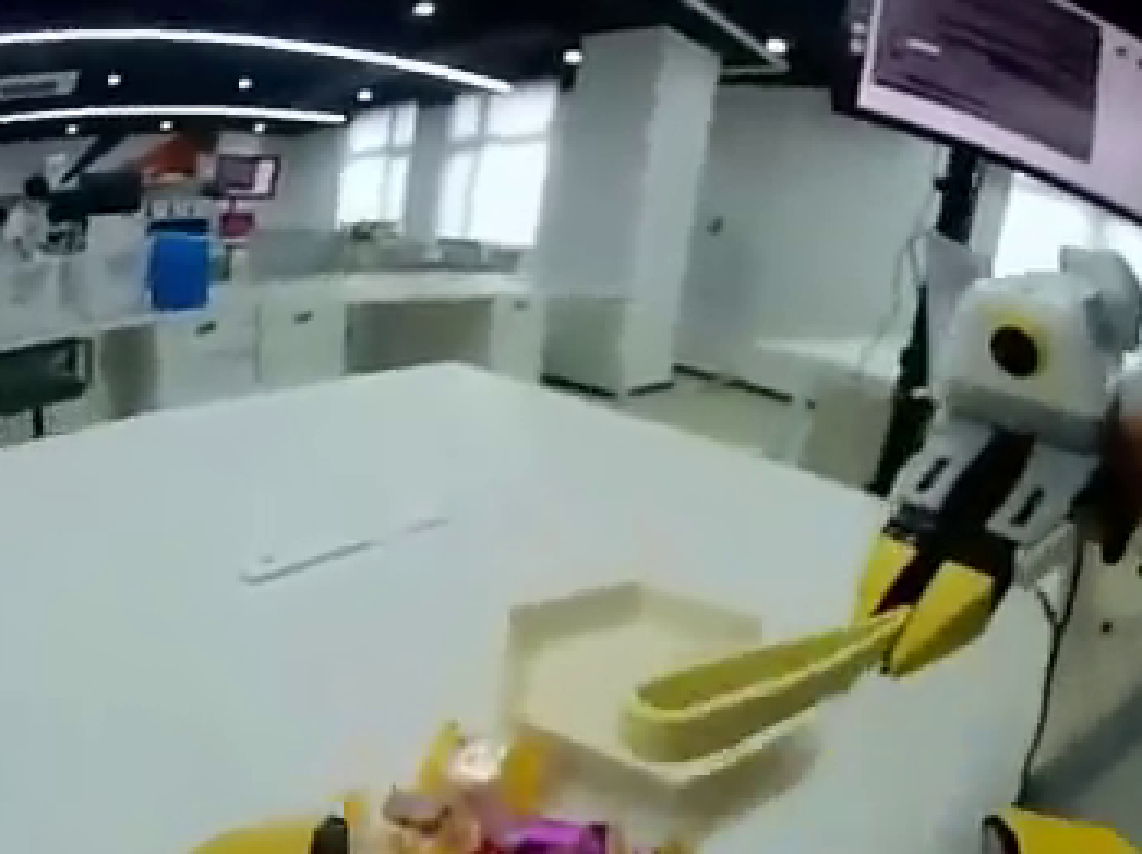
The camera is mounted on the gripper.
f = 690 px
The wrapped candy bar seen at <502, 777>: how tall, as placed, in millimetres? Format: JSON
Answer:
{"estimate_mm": 29}
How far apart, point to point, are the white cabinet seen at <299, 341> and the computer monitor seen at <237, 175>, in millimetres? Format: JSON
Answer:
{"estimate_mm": 3053}
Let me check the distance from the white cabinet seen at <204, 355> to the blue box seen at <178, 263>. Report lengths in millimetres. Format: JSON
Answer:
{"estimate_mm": 372}
